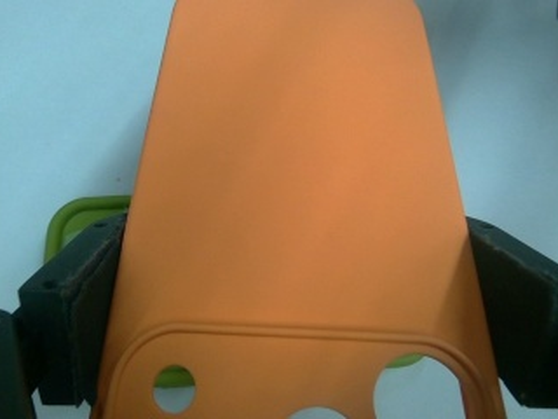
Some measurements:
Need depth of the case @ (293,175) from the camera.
The case @ (293,175) lies at roughly 7.7 cm from the camera.
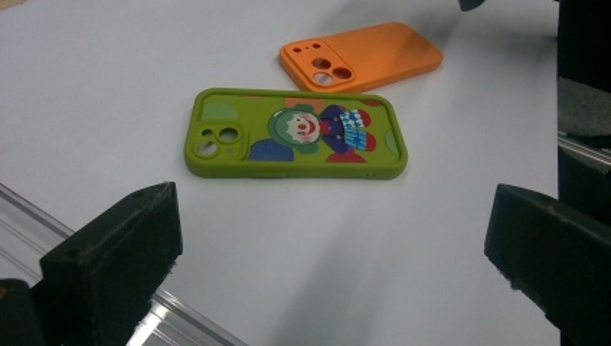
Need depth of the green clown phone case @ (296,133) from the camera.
The green clown phone case @ (296,133) lies at roughly 21.3 cm from the camera.
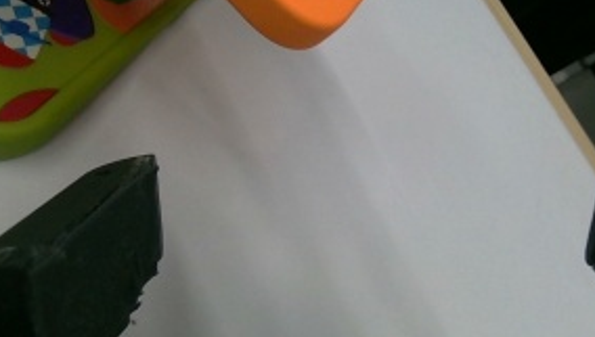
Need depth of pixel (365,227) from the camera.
Pixel (365,227) lies at roughly 18.5 cm from the camera.
